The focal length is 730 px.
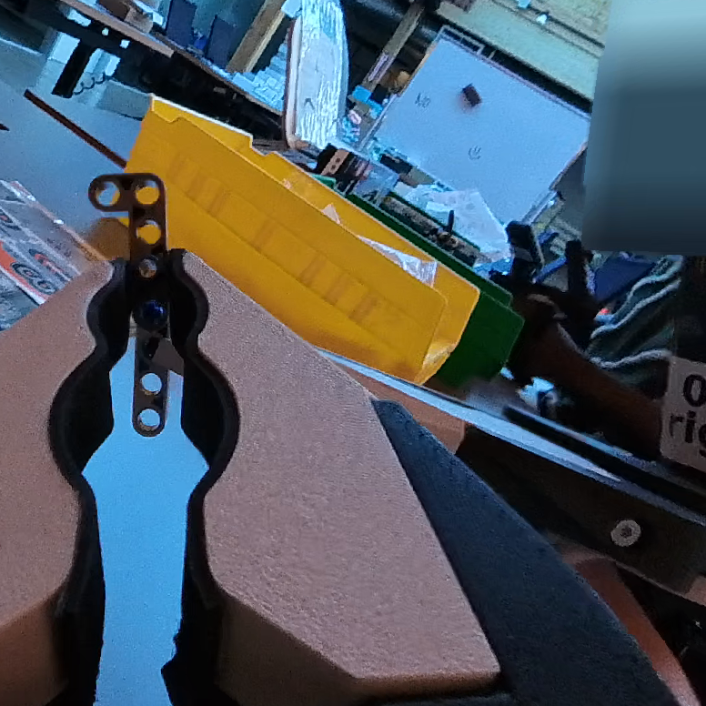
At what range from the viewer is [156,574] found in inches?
9.97

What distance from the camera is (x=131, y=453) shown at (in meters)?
0.31

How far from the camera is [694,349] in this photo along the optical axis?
239 millimetres

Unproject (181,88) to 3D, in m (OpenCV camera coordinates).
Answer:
(-1.188, -1.779, 4.728)

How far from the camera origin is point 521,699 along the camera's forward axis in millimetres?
69

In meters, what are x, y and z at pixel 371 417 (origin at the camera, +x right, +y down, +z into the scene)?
(0.001, 0.008, 0.097)

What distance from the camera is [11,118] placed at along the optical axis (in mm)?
643

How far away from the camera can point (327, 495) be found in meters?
0.09

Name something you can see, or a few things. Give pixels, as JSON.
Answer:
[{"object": "perforated dark beam", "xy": [142, 262]}]

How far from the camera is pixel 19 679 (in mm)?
64

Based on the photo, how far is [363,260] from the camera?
530 millimetres
